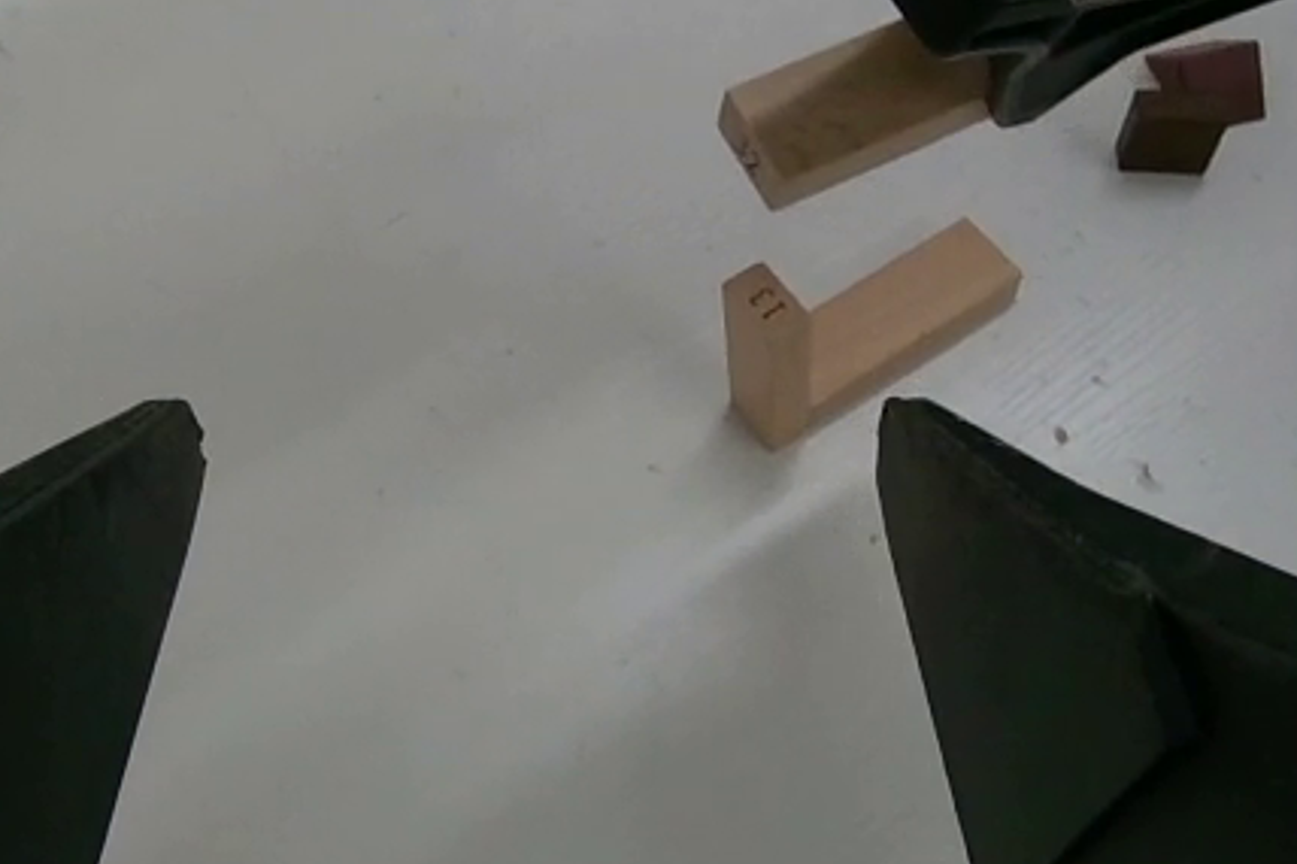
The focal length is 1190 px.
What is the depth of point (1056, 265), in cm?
41.2
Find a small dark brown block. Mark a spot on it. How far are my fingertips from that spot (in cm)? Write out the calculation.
Where the fingertips would meet: pixel (528, 425), depth ≈ 14.9 cm
Small dark brown block: pixel (1177, 128), depth ≈ 40.7 cm
Ahead = object depth − fingertip depth = 40.7 − 14.9 = 25.8 cm
Right of the fingertips ≈ 21.4 cm
Down from the fingertips ≈ -7.4 cm
Distance = √(ahead² + right² + down²) = √(25.8² + 21.4² + (-7.4)²) = 34.3 cm
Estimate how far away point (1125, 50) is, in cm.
23.3
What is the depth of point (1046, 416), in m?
0.383
